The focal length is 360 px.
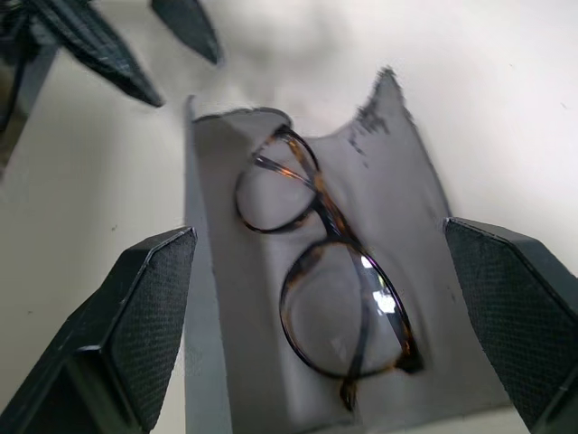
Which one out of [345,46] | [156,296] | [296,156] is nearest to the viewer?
[156,296]

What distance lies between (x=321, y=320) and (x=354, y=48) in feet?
0.629

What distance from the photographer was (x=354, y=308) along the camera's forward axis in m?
0.153

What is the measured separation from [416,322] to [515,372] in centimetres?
7.8

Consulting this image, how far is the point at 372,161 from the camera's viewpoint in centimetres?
19.3

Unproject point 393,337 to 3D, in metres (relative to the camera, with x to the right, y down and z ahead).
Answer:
(0.045, 0.050, 0.146)

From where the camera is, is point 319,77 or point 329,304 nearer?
point 329,304

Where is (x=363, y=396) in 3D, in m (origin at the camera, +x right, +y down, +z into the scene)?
(0.030, 0.069, 0.134)

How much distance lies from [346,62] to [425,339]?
0.595ft

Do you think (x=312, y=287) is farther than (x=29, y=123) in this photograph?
No

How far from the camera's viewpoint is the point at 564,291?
0.203 ft

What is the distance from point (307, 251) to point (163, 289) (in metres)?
0.098

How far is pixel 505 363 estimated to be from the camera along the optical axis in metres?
0.075

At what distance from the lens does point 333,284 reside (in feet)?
0.521

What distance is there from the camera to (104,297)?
2.49 inches

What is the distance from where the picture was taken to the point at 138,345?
0.065 meters

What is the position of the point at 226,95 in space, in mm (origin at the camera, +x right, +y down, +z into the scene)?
(-36, -76, 222)

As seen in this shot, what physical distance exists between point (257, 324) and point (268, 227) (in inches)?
1.87

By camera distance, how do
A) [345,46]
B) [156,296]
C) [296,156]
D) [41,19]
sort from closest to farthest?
[156,296] → [41,19] → [296,156] → [345,46]

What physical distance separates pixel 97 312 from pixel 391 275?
129 mm

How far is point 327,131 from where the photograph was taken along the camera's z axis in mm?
205

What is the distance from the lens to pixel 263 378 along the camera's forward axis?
137 mm

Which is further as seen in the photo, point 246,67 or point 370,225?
point 246,67
